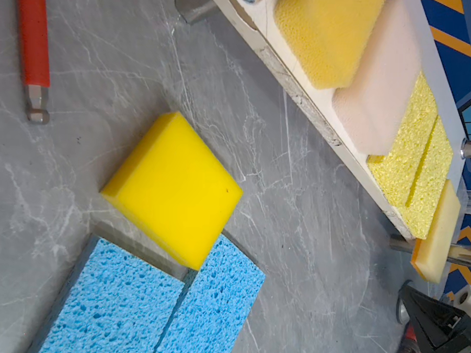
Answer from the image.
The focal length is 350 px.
Input: To stop the yellow foam sponge at 174,189 from being pushed sideways into the bright yellow sponge at 421,205, which side of the yellow foam sponge at 174,189 should a stopper go on, left or right, as the camera sees it?
Output: Right
Input: Suppose a depth sensor's output is colored so far things are bright and near things are dark. Which of the bright yellow sponge at 421,205 or the yellow foam sponge at 174,189 shows up darker?
Output: The yellow foam sponge
Input: From this camera angle, which side of the yellow foam sponge at 174,189 should you avoid searching to find the bright yellow sponge at 421,205: left or right?
Output: Left
